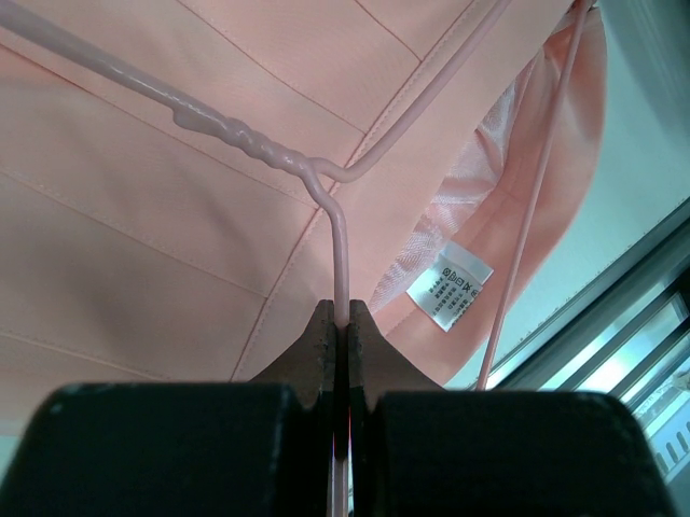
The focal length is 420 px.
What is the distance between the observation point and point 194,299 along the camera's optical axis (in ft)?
0.556

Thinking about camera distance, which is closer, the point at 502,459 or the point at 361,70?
the point at 502,459

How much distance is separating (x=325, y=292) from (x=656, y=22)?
295 millimetres

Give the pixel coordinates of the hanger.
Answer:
[248,145]

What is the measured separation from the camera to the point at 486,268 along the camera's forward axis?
22.0cm

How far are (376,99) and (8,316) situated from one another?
166 millimetres

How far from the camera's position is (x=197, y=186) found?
0.176 meters

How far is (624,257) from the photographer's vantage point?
0.288 meters

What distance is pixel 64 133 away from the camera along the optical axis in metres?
0.154

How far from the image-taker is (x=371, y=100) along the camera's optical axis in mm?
192

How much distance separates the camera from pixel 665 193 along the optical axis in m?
0.292

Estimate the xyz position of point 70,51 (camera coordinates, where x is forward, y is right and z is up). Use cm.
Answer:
(15.2, -10.2, 7.7)

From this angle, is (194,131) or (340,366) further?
(194,131)

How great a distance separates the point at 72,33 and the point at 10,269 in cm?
8.8

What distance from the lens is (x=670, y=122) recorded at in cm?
28.9

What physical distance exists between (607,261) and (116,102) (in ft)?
0.972

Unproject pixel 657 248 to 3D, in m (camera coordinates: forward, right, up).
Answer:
(0.297, 0.219, 0.010)

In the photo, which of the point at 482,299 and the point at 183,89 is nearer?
the point at 183,89
